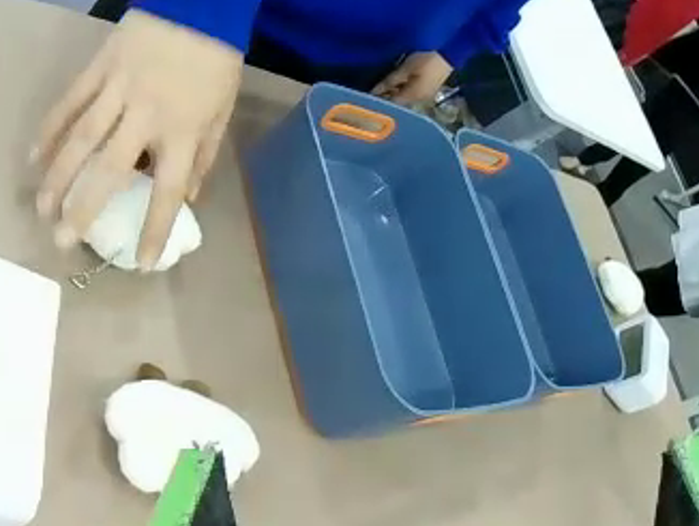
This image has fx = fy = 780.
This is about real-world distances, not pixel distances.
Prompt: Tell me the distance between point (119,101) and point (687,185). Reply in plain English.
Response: approx 4673 mm

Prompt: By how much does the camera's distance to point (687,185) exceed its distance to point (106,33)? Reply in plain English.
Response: Depth difference is 3934 mm.

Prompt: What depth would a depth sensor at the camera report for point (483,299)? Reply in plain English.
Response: Roughly 695 mm from the viewpoint.

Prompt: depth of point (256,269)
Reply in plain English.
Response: Maybe 616 mm.

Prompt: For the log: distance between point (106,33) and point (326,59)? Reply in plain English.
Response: Best guess: 327 mm.

